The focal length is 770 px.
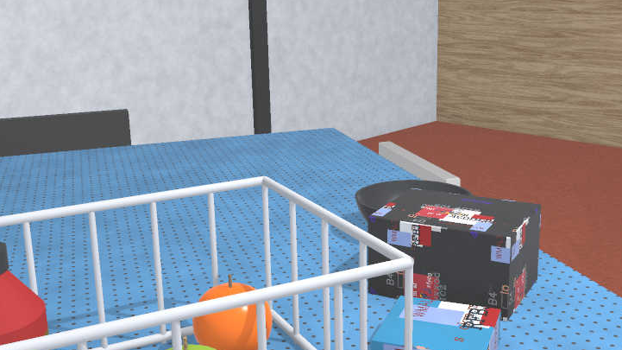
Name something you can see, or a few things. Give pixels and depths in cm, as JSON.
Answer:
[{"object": "box", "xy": [459, 248], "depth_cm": 64.4}]

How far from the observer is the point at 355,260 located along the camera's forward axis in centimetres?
77.7

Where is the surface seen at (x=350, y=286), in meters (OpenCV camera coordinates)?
(0.036, 0.103, 0.716)

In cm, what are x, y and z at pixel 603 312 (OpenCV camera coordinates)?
(24.3, 11.4, 65.4)

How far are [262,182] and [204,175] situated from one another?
1.640 feet

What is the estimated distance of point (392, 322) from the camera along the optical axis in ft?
1.900

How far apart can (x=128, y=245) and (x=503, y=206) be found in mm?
396

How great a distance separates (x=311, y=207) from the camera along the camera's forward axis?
0.546m

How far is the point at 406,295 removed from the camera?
450 mm

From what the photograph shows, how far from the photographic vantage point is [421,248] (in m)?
0.662

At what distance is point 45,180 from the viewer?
1.104 meters

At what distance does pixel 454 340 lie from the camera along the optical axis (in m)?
0.550

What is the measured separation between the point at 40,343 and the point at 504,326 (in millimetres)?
398

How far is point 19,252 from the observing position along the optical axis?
0.819 metres

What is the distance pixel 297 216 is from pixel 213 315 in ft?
1.196
